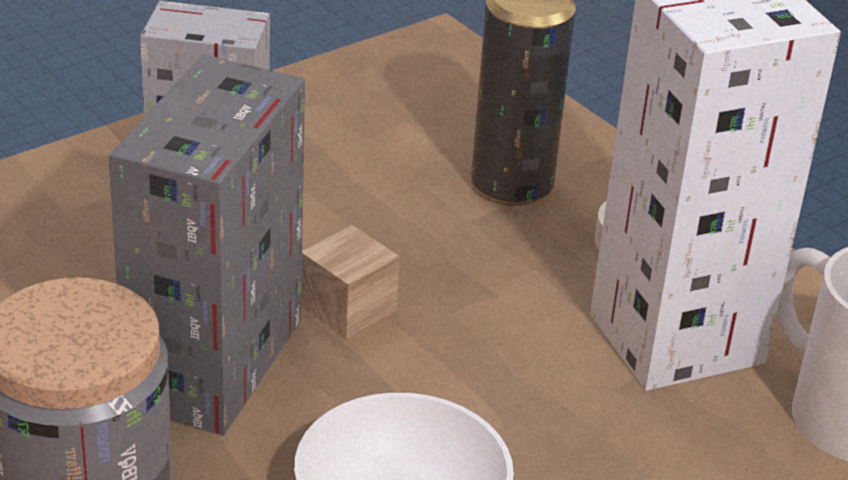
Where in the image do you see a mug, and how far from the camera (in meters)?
[821,351], 0.891 meters

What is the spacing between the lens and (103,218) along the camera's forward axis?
1.045m

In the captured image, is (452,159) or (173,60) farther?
(452,159)

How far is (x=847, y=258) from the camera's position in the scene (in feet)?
2.971

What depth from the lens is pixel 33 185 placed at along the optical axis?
3.505 ft

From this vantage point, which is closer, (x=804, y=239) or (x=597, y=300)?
(x=597, y=300)

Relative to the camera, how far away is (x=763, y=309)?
3.086ft

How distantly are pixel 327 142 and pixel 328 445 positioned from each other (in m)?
0.306

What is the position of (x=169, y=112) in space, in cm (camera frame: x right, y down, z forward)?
(-12.5, -6.3, 84.7)

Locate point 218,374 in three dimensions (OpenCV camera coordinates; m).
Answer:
(-0.104, 0.068, 0.873)

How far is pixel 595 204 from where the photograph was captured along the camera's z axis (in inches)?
42.73

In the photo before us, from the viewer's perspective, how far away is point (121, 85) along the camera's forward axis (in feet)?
7.602

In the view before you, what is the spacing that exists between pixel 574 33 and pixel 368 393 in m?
1.633

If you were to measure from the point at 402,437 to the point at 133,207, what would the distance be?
0.600ft

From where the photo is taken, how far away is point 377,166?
110.6cm

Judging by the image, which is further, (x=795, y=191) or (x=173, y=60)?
(x=173, y=60)

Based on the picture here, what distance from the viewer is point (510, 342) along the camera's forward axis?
97.2 cm

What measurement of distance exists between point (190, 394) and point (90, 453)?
10.1cm
